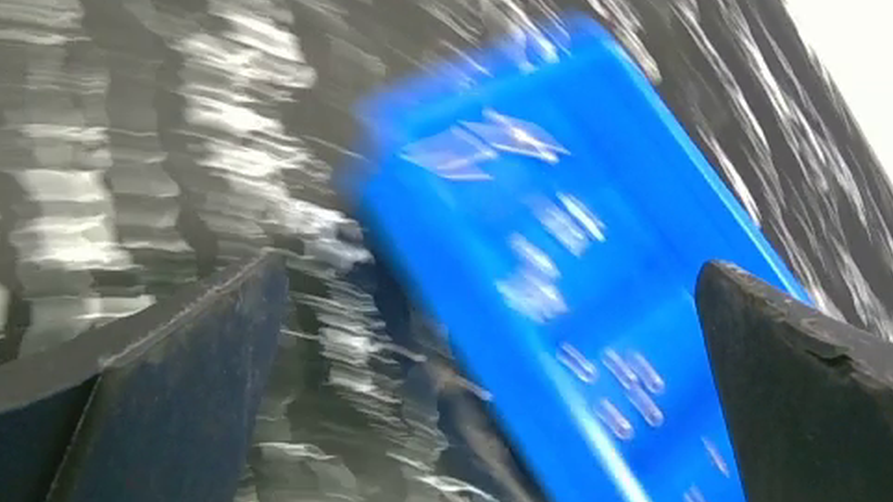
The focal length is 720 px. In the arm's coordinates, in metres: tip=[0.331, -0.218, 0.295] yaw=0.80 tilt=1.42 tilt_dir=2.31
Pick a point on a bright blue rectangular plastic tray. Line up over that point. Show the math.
Bright blue rectangular plastic tray: at (547, 208)
Where the gripper would land: (266, 484)
Error right in the image ≈ 0.165 m
Error up in the image ≈ 0.201 m
Image right, in the arm's axes = (cos(yaw), sin(yaw)) = (cos(0.80), sin(0.80)) = (0.697, 0.717)
Image up, in the arm's axes = (-sin(yaw), cos(yaw)) = (-0.717, 0.697)
Move = error right × image right + error up × image up = 0.165 × (0.697, 0.717) + 0.201 × (-0.717, 0.697) = (-0.029, 0.258) m
New position = tip + move = (0.331, -0.218) + (-0.029, 0.258) = (0.302, 0.040) m
Distance to move = √((-0.029)² + 0.258²) = 0.260 m
Lined up before moving (within 0.02 m)? 0.260 ≥ 0.02, so no
